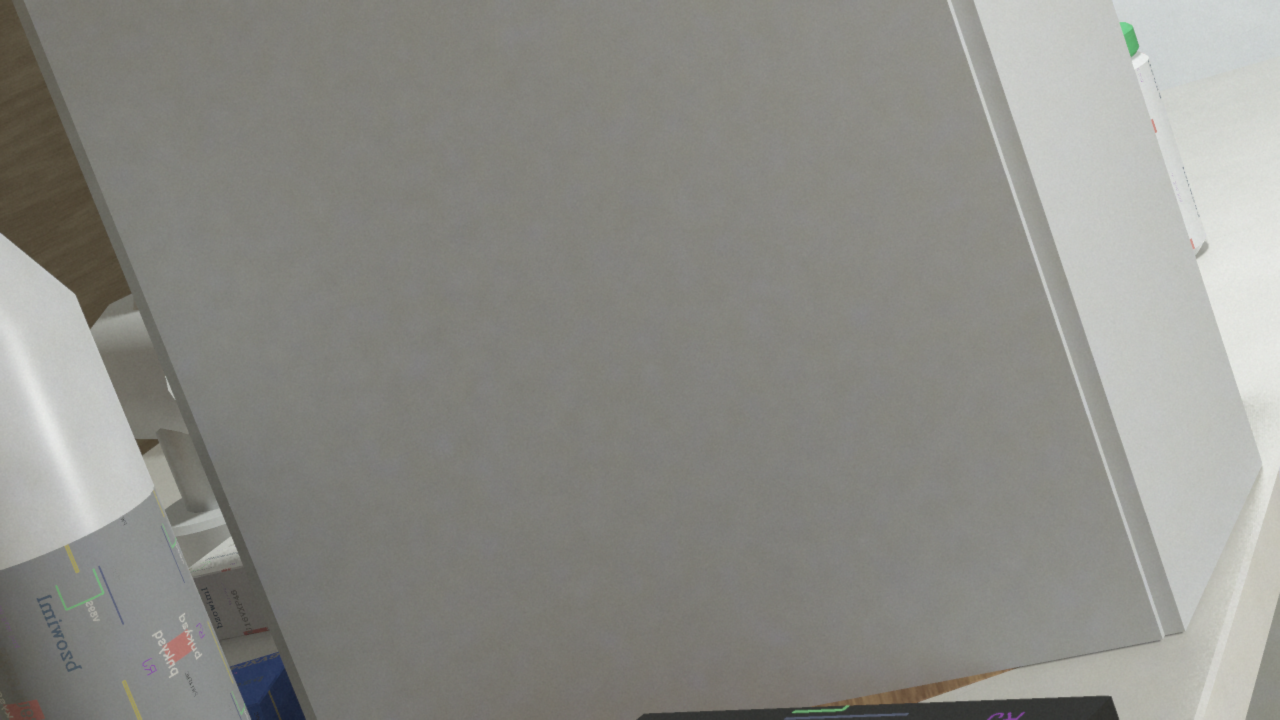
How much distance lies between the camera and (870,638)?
103.4cm

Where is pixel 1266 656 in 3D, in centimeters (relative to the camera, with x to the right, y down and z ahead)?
(45.4, 21.5, 207.0)

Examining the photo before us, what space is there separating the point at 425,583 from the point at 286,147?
17.6 centimetres

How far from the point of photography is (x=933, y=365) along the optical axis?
98.9 cm

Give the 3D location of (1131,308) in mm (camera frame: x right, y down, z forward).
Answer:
(176, -18, 1023)

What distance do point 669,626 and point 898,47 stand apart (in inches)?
9.55

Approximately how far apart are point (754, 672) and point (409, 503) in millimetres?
147

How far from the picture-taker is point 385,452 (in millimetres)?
1083

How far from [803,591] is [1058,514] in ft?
0.336

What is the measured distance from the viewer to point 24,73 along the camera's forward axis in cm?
462.4

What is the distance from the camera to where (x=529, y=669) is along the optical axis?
1092mm

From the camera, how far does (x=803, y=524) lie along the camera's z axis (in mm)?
1028

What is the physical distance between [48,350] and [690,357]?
23.0 centimetres

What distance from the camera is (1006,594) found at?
3.309 ft

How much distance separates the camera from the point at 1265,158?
5.415 feet

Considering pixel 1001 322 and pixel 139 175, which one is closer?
pixel 1001 322

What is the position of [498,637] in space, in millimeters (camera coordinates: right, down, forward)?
(-54, 106, 1092)

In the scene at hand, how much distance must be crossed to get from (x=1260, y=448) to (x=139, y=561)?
450mm

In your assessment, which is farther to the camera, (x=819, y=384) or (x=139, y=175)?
(x=139, y=175)

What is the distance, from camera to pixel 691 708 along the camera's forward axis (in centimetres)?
107.2

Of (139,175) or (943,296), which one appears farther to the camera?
(139,175)
